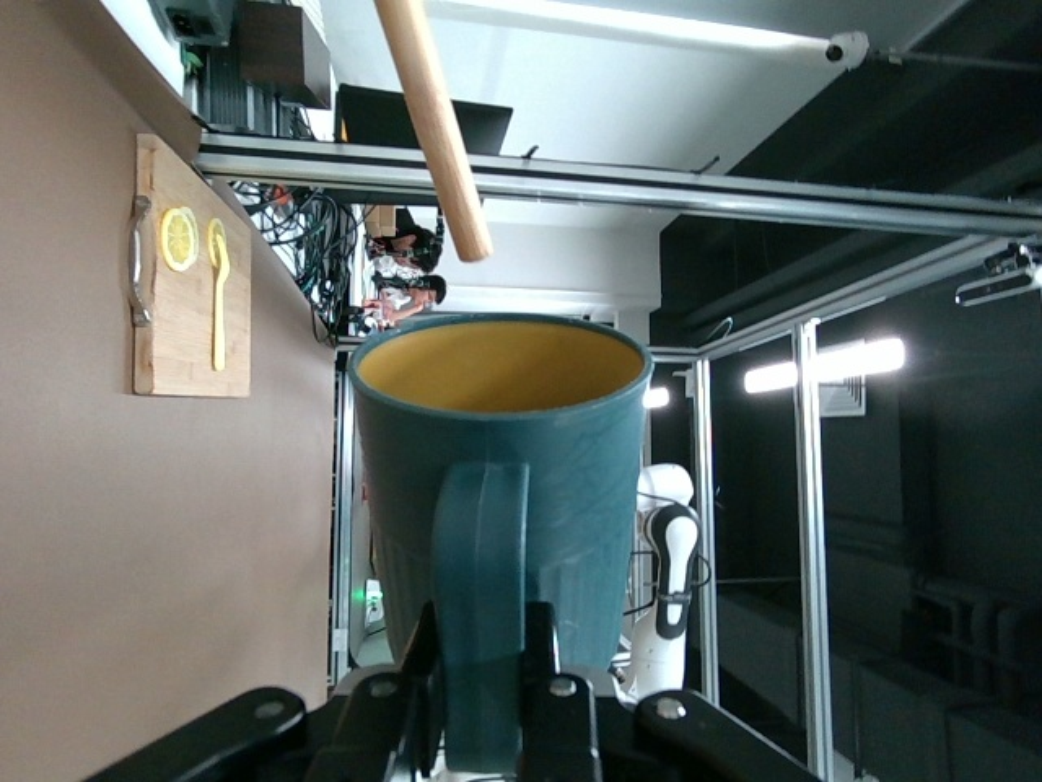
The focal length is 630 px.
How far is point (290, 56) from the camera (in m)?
0.710
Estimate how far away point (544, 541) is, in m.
0.153
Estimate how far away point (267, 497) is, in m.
1.081
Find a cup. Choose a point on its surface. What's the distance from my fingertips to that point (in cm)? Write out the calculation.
Where the fingertips would meet: at (486, 636), depth ~ 16.4 cm
Cup: at (500, 422), depth ~ 13.8 cm
Forward = object depth - fingertip depth = 13.8 - 16.4 = -2.6 cm
Right of the fingertips ~ 0.5 cm
Down from the fingertips ~ -5.7 cm
Distance = sqrt(forward**2 + right**2 + down**2) = sqrt((-2.6)**2 + 0.5**2 + (-5.7)**2) = 6.3 cm
